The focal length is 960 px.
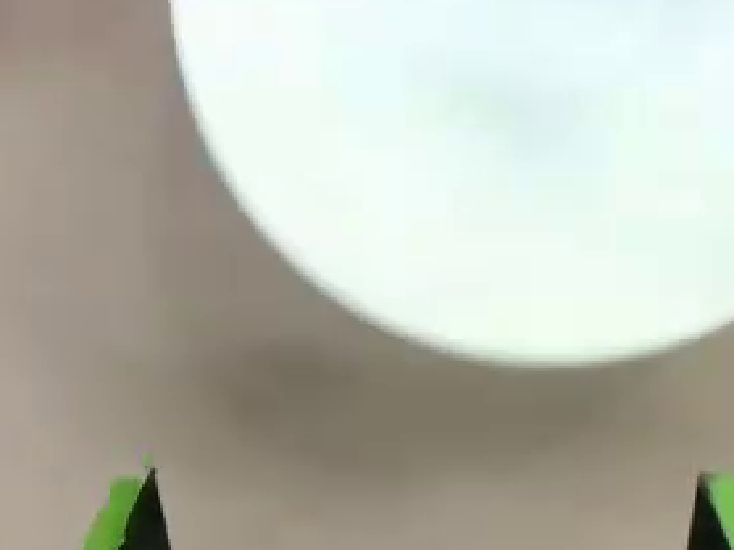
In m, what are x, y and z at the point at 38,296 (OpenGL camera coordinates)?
(-0.075, -0.005, -0.209)

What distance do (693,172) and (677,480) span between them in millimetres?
100

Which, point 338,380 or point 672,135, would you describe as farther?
point 338,380

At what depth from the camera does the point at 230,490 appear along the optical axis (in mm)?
221

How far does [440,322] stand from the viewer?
0.472 feet

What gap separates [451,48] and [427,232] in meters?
0.027

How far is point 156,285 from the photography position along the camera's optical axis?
0.671 ft

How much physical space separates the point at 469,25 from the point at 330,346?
3.64 inches

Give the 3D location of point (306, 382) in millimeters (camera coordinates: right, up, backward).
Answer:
(-13, -24, -209)

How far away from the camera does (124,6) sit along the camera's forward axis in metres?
0.184

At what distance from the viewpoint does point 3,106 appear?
19.4 centimetres

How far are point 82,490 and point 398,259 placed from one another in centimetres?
12.6

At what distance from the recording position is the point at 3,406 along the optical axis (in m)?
0.220

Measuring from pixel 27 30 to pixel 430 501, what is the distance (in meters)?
0.137

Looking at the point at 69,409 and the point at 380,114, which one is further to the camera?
the point at 69,409

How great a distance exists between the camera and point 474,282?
0.467 ft

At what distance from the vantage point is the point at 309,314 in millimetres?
203

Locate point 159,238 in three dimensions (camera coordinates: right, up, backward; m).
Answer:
(-0.044, 0.008, -0.201)

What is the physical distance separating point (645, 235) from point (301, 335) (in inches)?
3.49

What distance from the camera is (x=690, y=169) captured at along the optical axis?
0.439 feet
